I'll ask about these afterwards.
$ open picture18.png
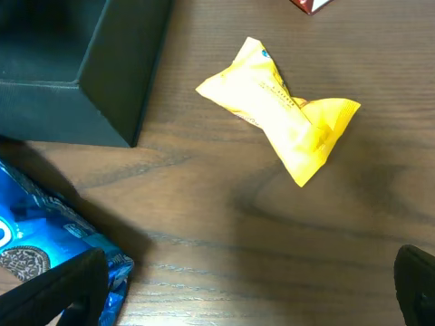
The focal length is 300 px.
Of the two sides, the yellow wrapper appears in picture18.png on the right.
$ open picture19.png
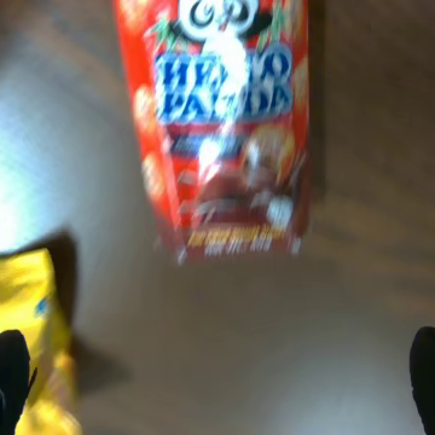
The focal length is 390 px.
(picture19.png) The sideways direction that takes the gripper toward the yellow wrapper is left.
